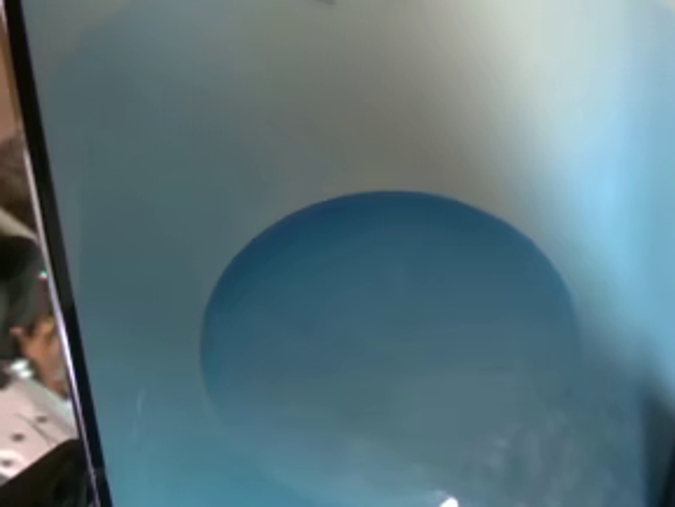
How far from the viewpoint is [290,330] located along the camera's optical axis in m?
0.082

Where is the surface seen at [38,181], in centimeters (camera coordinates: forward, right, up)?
(7.6, -2.9, 0.7)

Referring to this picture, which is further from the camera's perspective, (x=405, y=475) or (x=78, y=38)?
(x=405, y=475)

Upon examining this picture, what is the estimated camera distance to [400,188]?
7.4 centimetres

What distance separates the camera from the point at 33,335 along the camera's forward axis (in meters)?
0.535

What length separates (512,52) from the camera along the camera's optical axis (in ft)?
0.220

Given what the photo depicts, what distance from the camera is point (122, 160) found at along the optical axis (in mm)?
75

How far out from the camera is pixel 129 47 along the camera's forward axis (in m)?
0.069

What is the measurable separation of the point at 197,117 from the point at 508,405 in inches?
1.79

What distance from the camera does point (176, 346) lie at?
84 mm

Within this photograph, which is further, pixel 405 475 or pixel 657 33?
pixel 405 475

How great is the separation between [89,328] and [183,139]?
0.025 m

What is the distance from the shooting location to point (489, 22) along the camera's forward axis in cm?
6.6

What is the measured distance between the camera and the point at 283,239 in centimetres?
7.7

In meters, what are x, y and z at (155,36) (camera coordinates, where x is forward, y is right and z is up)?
(0.069, -0.016, 0.020)

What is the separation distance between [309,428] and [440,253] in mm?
26

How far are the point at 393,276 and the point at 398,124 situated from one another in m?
0.016

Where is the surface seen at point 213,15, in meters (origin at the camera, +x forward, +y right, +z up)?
(0.067, -0.011, 0.021)

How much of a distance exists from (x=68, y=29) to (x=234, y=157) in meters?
0.019

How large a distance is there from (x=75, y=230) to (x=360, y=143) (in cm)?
3.0
